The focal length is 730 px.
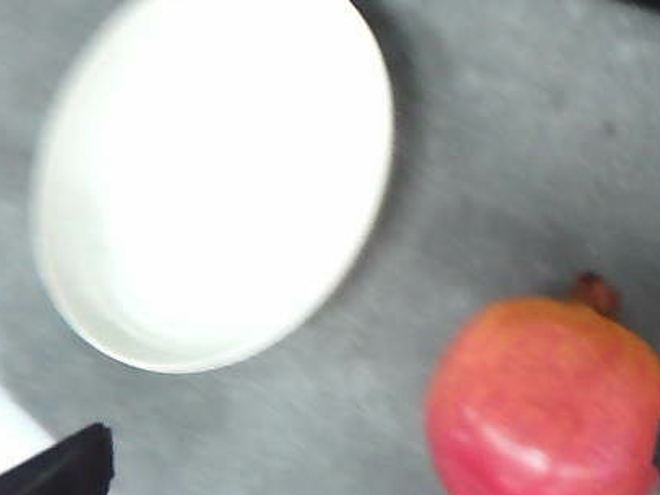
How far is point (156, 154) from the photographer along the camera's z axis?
393mm

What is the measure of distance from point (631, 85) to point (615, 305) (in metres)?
0.089

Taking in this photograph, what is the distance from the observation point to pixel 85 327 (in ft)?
1.189

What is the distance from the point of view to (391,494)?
0.971 feet

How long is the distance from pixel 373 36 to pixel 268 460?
7.93 inches

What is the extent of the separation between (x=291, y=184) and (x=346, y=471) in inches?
5.24

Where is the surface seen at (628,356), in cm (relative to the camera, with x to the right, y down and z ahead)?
(8.8, 3.2, 21.0)

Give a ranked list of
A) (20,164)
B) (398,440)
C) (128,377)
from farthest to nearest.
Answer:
(20,164) → (128,377) → (398,440)

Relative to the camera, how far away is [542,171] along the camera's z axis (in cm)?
29.4

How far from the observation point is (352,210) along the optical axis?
0.319 m

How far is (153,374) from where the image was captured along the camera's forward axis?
0.369 m

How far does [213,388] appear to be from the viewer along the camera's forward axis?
350 millimetres

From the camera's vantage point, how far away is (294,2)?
1.157 ft

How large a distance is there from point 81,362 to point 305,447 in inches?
5.58

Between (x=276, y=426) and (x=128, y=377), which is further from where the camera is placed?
(x=128, y=377)

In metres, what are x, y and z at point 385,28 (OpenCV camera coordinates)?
(0.026, -0.103, 0.347)

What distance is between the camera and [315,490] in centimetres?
31.3

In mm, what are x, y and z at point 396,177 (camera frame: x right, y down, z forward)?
(30, -31, 327)

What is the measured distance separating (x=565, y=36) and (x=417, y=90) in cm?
6.7

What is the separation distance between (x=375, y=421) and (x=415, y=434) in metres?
0.019

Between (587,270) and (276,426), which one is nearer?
(587,270)

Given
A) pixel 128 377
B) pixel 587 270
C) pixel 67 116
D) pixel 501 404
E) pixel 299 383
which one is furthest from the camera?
pixel 67 116

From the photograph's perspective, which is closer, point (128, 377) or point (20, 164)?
point (128, 377)
